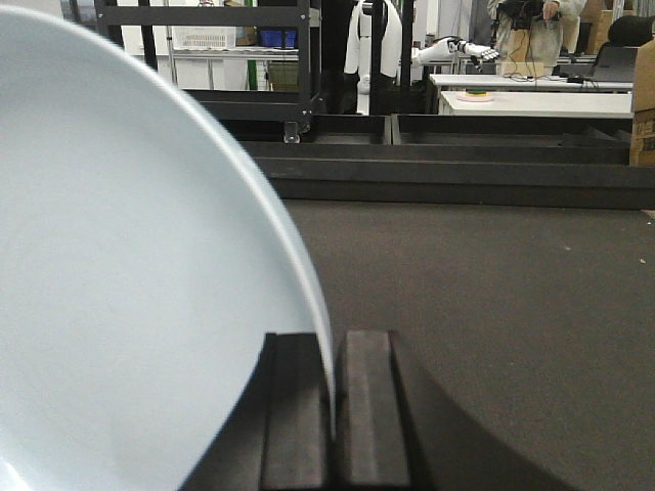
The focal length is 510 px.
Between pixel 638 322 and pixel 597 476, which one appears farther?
pixel 638 322

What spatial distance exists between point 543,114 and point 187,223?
6.856ft

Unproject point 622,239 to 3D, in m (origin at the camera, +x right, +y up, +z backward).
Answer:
(0.472, -0.018, -0.817)

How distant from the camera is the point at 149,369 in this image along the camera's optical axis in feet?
0.502

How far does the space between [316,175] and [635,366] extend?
59.6 centimetres

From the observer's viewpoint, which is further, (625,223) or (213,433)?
(625,223)

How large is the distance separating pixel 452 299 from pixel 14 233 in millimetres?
567

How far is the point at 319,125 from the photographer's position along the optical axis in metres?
1.819

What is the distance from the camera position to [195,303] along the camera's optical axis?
14.6 centimetres

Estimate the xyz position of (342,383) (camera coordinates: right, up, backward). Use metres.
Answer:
(0.003, -0.028, -0.091)

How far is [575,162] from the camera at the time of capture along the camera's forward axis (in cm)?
117.9

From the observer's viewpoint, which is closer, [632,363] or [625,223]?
[632,363]

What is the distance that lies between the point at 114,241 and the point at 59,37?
2.24 inches

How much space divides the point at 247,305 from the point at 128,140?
0.055 meters

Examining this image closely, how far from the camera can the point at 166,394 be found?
0.152 metres

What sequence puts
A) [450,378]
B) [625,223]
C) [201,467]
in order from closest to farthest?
[201,467], [450,378], [625,223]

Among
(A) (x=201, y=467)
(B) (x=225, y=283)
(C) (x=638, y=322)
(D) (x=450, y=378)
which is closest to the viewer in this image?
(A) (x=201, y=467)

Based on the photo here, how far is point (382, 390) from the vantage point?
8.8 centimetres

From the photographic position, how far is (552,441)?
1.443 feet

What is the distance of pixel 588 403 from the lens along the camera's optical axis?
0.481m

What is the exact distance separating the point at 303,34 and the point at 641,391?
54.30 inches

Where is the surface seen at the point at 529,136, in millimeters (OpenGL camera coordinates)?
(691, 314, -1741)

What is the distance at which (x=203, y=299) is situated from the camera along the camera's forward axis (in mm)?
145
